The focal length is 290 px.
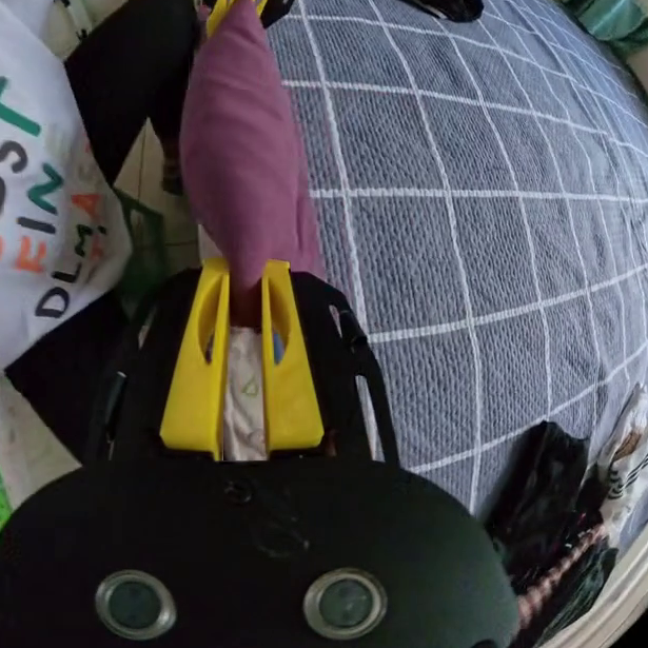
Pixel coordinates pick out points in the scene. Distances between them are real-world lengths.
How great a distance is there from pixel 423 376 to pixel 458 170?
32.5 cm

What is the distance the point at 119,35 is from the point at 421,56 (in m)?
0.573

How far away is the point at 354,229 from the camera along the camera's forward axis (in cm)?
38.2

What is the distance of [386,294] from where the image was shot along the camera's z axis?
1.294ft

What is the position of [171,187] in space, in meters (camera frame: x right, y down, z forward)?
(-0.446, -0.397, 0.724)

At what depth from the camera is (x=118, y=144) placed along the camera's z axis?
0.379 m

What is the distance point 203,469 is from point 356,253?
1.177ft

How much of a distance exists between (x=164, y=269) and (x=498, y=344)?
82.8 cm

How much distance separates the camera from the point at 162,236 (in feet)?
2.604

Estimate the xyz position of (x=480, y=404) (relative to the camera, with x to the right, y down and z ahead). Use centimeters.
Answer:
(24.2, 12.8, 42.8)

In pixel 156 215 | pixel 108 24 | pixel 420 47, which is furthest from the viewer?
pixel 156 215

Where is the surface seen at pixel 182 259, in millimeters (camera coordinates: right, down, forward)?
(-434, -190, 823)

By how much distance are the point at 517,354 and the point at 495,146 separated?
0.366m

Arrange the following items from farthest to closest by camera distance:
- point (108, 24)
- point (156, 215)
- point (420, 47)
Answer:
1. point (156, 215)
2. point (420, 47)
3. point (108, 24)

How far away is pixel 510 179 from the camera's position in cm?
45.3

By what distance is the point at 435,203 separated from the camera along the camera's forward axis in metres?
0.414

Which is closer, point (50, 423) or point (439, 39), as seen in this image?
point (50, 423)

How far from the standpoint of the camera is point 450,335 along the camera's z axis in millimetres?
418

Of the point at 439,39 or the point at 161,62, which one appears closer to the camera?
the point at 161,62

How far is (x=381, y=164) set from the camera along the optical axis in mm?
393

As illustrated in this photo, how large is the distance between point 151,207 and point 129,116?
19.78 inches

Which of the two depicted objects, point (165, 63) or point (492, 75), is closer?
point (165, 63)

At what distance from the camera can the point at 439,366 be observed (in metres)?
0.411
